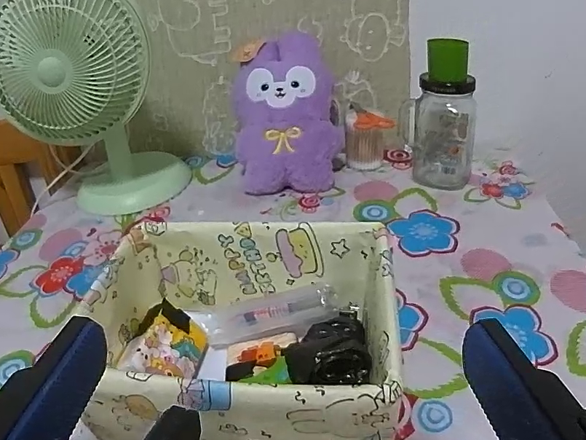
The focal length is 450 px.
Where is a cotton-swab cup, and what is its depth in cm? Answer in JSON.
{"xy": [364, 146], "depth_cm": 60.2}
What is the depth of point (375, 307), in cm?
27.2
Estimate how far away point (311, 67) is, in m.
0.581
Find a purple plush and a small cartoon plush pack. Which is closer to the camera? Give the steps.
Purple plush: pixel (284, 120), depth ≈ 55.5 cm
Small cartoon plush pack: pixel (164, 346), depth ≈ 29.9 cm
Depths: 29.9 < 55.5
Closer: small cartoon plush pack
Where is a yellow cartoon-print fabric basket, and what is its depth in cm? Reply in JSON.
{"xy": [258, 426], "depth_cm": 21.3}
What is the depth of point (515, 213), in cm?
48.4
